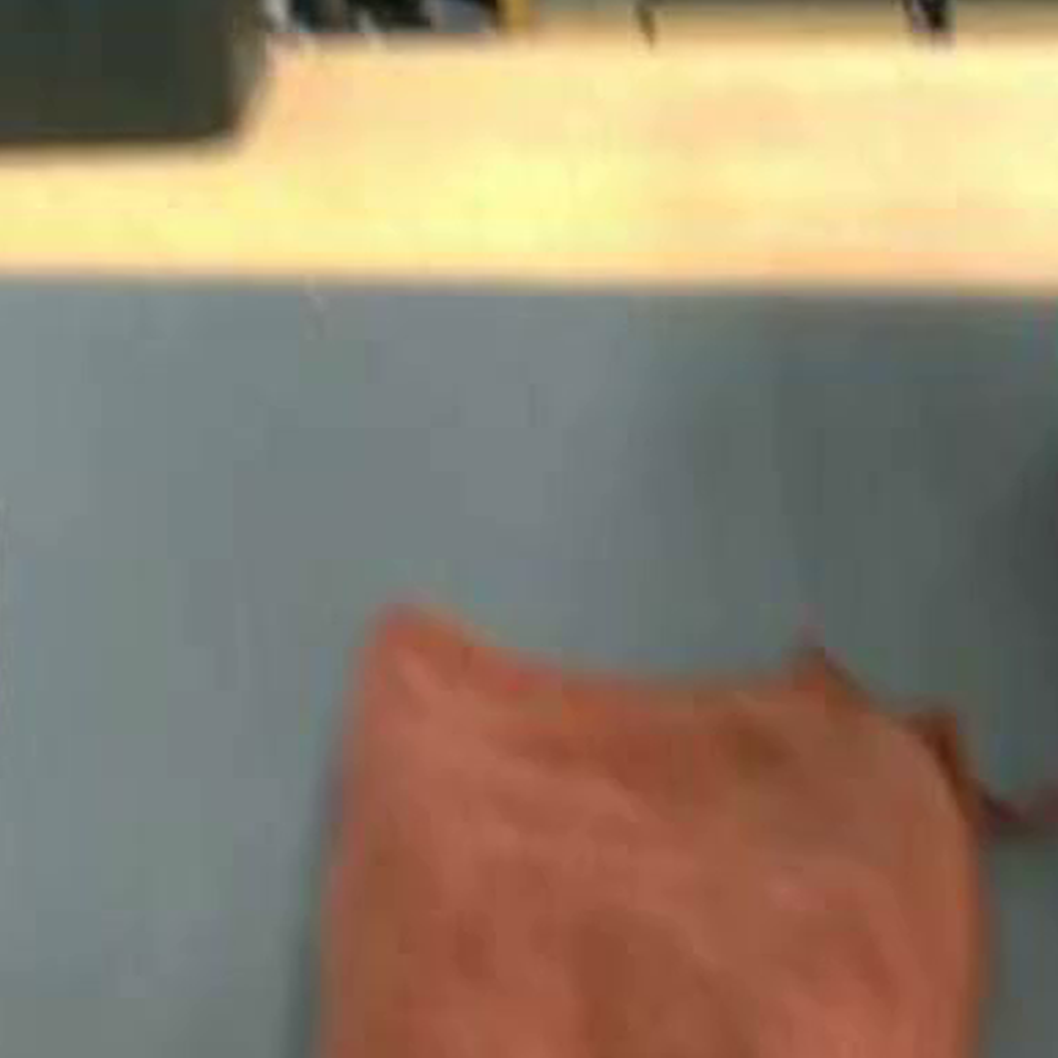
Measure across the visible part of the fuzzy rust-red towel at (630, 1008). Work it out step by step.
Real span ≈ 11.5 cm
Edges: (322, 1008), (979, 1008)
Apparent span = 979 - 322 = 657 px
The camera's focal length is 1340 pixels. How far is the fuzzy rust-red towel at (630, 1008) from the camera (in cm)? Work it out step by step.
Depth = focal length * real span / apparent span = 1340 * 11.5 / 657 = 23.5 cm
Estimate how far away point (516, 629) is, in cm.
36.7
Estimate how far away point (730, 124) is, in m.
0.64
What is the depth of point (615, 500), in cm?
41.0
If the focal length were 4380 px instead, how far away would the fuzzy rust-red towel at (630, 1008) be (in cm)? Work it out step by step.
Depth = focal length * real span / apparent span = 4380 * 11.5 / 657 = 76.7 cm
